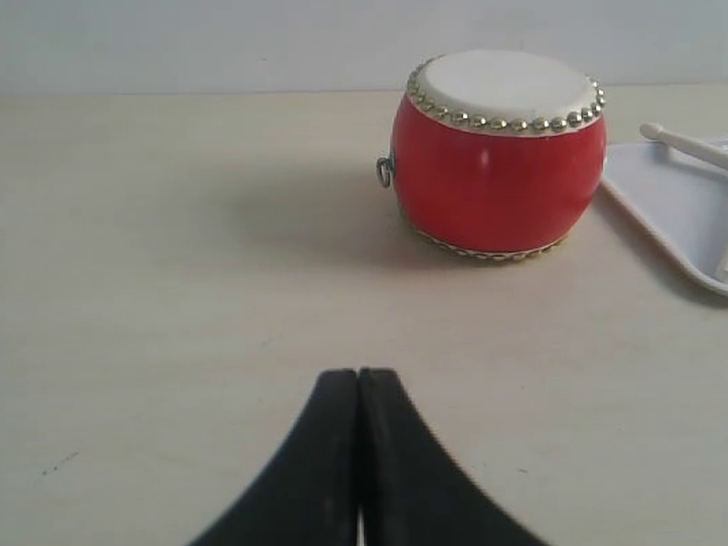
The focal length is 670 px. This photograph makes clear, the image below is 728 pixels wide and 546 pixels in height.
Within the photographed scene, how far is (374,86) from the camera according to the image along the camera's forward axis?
2.181ft

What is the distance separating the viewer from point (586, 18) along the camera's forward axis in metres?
0.64

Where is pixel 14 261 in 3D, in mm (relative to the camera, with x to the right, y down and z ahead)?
(-224, -8, 428)

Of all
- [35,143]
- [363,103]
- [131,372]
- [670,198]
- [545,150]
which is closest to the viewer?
[131,372]

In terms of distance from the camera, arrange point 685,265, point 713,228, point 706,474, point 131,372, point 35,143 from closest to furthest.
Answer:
point 706,474 → point 131,372 → point 685,265 → point 713,228 → point 35,143

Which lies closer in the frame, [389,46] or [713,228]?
[713,228]

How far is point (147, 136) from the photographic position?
0.57m

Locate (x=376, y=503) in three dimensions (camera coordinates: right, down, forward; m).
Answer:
(0.002, 0.029, 0.086)

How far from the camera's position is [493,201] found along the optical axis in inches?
15.69

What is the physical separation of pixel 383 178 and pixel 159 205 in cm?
16.6

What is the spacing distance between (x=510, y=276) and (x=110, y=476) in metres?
0.26

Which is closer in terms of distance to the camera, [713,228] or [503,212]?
[503,212]

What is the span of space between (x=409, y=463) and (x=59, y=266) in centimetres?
39.4

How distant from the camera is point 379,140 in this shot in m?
0.58

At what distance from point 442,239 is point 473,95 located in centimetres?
9.4

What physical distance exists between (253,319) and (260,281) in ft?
0.11

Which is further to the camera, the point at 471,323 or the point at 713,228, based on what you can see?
the point at 713,228

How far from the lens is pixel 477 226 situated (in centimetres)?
41.2

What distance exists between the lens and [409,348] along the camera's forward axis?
374mm

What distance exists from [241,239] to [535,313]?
0.651ft

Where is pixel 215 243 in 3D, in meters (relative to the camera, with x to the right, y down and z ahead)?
(-0.100, -0.020, 0.448)

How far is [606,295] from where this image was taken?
1.365 feet

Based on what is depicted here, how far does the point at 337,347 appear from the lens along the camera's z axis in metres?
0.37
